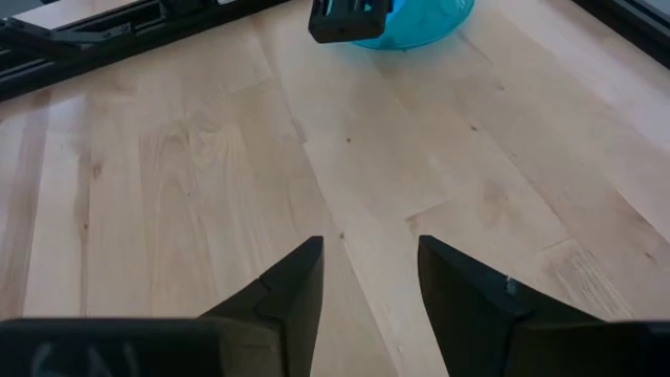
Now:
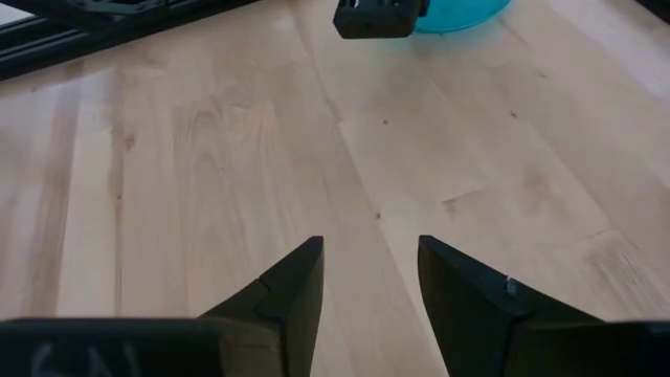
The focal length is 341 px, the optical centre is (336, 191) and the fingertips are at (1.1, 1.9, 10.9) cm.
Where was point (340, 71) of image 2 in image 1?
[307, 91]
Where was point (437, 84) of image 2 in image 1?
[401, 100]
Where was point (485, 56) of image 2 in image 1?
[447, 70]
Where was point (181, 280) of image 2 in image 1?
[146, 307]
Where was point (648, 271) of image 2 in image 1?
[603, 279]
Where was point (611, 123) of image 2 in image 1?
[567, 133]
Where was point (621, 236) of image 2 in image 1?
[578, 245]
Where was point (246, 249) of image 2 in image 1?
[212, 274]
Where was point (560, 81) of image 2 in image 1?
[518, 93]
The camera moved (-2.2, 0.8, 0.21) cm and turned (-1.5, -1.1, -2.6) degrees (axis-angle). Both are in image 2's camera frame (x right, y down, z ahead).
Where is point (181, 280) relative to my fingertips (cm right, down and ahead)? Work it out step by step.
In image 1: (146, 307)
Lens distortion: small
With the camera's turn undone = (146, 307) rotated by (1.5, 1.1, 2.6) degrees = (151, 288)
Disparity in x = 151 - 181 = -30 px
Pixels from centre = 151 - 336 = -185 px
Depth = (focal length · move right - pixels from centre · move ahead) / disparity = (341 · (-2.2) - (-185) · 0.21) / (-30) = (-750.2 - (-38.85)) / (-30) = -711.35 / (-30) = 23.7 cm
Right of the camera = (x - centre x) · depth / focal length = (181 - 336) · 23.7 / 341 = -10.8 cm
Down from the camera = (y - centre y) · depth / focal length = (280 - 191) · 23.7 / 341 = 6.2 cm
Offset = (right, down, depth) - fingertips = (-10.8, 6.2, 23.7) - (1.1, 1.9, 10.9) = (-11.9, 4.3, 12.8) cm
Between the fingers? no
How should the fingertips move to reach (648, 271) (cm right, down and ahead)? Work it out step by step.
In image 1: (603, 279)
Lens distortion: small
With the camera's turn undone = (603, 279) rotated by (1.5, 1.1, 2.6) degrees = (608, 283)
Disparity in x = 608 - 648 = -40 px
Pixels from centre = 608 - 336 = 272 px
Depth = (focal length · move right - pixels from centre · move ahead) / disparity = (341 · (-2.2) - 272 · 0.21) / (-40) = (-750.2 - 57.12) / (-40) = -807.32 / (-40) = 20.2 cm
Right of the camera ≈ 18.7 cm
Down from the camera ≈ 4.8 cm
Offset = (right, down, depth) - fingertips = (18.7, 4.8, 20.2) - (1.1, 1.9, 10.9) = (17.6, 2.9, 9.3) cm
Between the fingers? no
